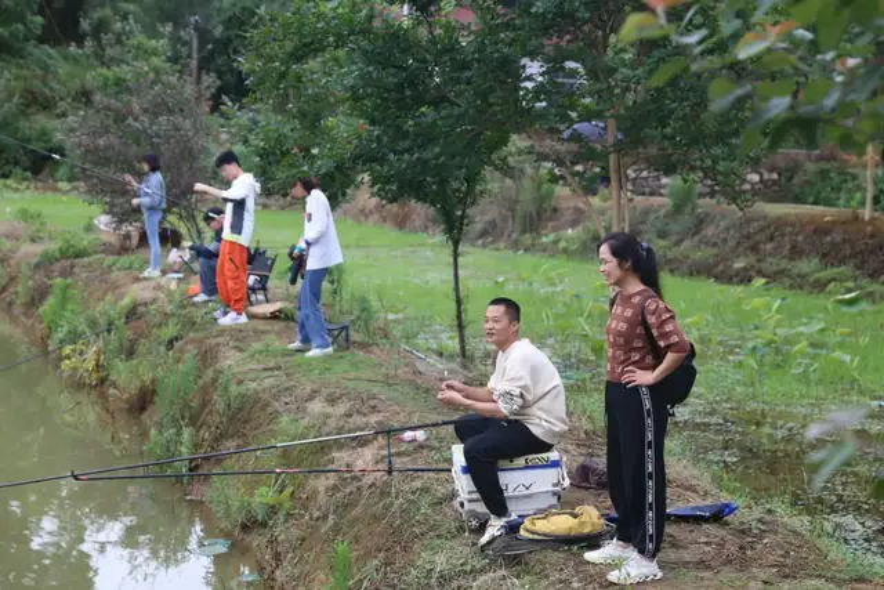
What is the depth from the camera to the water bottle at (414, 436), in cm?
669.7
